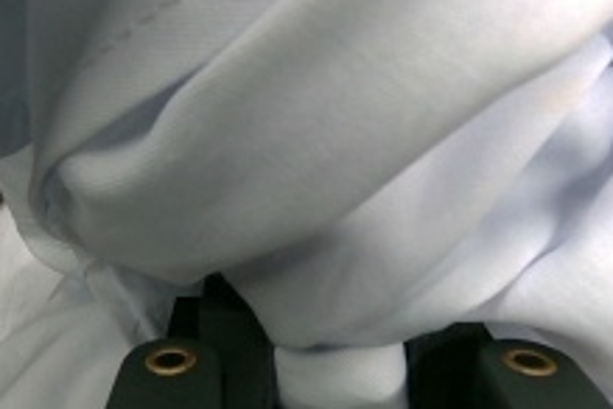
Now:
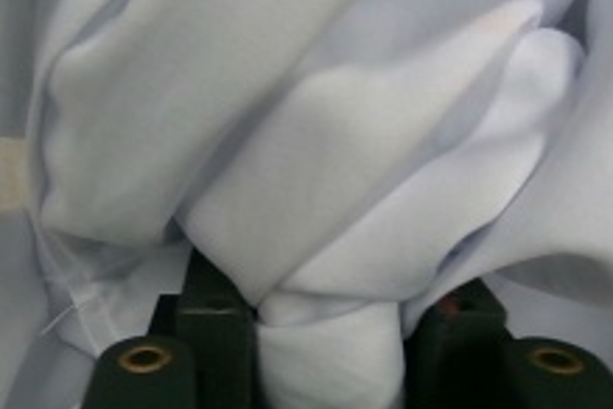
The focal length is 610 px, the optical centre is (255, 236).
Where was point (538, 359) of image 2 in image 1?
on the gripper
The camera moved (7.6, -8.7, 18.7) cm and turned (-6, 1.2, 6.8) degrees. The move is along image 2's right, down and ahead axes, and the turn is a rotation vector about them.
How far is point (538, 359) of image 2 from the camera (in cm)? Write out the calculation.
Same point in image 1: it moves with the camera, so can't triangulate
Estimated depth ≈ 7.2 cm
